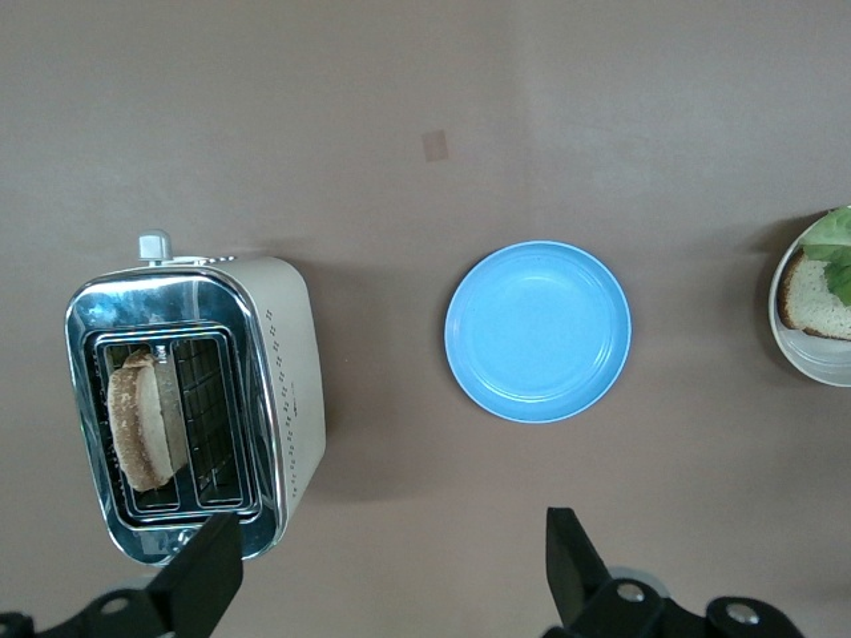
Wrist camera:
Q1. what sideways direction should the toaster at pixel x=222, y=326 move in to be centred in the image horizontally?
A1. right

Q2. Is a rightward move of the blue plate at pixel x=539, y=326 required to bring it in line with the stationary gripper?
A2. no

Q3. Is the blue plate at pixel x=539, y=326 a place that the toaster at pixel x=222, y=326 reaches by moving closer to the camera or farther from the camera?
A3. farther

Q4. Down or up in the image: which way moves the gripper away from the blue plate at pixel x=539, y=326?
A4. down

